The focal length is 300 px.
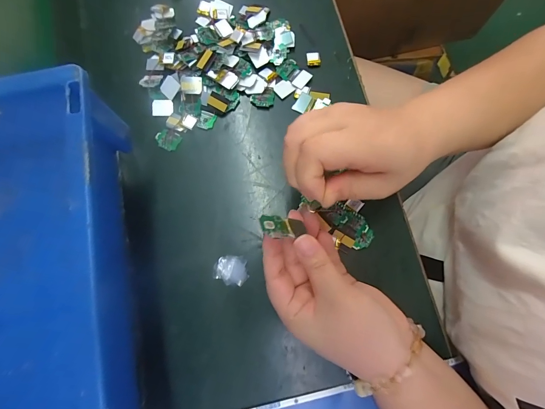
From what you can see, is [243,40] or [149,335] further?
[243,40]

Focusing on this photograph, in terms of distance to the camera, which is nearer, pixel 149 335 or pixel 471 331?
pixel 471 331

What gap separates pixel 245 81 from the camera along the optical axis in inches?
12.82

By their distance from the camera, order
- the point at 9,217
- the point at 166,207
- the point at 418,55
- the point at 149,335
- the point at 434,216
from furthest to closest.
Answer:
the point at 418,55
the point at 434,216
the point at 166,207
the point at 149,335
the point at 9,217

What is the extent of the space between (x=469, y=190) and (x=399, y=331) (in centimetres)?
15.1

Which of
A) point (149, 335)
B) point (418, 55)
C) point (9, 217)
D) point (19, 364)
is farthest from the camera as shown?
point (418, 55)

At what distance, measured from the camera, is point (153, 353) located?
273mm

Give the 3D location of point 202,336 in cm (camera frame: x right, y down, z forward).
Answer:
(-6.5, 12.2, 27.6)

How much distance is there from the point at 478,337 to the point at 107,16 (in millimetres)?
493

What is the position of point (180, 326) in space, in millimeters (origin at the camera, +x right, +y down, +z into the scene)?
(-86, 114, 278)

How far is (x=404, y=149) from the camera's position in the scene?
0.670ft

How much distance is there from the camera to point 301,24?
1.132 feet

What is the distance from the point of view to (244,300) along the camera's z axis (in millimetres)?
279

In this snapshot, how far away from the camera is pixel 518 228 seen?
0.643 feet

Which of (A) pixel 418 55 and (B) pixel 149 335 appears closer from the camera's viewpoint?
(B) pixel 149 335

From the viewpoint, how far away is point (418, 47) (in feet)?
2.039

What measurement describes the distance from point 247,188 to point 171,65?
163mm

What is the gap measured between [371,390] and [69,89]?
0.287 m

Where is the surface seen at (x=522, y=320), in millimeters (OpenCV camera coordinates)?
(156, 72, 185)

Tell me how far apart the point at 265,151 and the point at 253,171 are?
2.6 centimetres

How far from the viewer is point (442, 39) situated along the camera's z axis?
60.6 cm

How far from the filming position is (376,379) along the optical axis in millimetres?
206

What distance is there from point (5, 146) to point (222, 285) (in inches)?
8.43
